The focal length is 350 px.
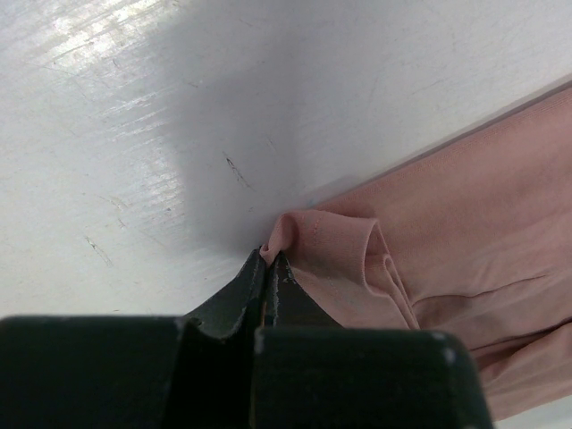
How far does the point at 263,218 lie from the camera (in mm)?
141

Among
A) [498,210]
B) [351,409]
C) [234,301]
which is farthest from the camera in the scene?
[498,210]

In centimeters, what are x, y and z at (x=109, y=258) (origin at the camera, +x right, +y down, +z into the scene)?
(-7.1, 1.7, 14.1)

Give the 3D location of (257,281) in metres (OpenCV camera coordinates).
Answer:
(-0.008, 0.020, 0.108)

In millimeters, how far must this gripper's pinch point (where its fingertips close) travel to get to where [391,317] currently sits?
71

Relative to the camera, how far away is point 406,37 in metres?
0.110

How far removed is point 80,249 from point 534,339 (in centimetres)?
26.7

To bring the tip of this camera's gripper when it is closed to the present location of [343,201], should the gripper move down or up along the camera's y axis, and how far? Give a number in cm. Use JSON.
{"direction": "up", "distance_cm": 2.4}

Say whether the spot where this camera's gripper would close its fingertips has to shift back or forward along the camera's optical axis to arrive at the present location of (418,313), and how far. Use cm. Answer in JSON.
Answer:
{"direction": "forward", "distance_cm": 3.7}

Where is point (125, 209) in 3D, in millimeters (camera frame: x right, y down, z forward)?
(-59, -3, 129)

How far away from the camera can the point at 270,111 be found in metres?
0.117

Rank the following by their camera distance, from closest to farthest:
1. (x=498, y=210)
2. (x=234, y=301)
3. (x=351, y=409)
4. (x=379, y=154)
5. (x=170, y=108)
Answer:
1. (x=351, y=409)
2. (x=234, y=301)
3. (x=170, y=108)
4. (x=379, y=154)
5. (x=498, y=210)

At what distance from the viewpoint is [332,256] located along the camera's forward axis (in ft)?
0.472

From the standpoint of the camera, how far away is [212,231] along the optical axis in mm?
141

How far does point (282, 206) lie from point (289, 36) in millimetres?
61

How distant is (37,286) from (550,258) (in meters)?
0.239

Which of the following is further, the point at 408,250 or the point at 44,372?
the point at 408,250

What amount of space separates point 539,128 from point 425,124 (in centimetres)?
4.8

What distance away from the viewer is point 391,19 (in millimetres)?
107

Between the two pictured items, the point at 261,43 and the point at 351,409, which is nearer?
the point at 351,409

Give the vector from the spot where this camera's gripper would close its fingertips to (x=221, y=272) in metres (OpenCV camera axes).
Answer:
(-0.022, 0.007, 0.005)

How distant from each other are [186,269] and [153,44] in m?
0.088

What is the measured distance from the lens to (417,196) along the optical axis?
145 mm

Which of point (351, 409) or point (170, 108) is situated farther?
point (170, 108)

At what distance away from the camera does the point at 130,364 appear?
0.031 meters

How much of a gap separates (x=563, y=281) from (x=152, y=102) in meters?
0.227

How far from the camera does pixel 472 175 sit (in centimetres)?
14.4
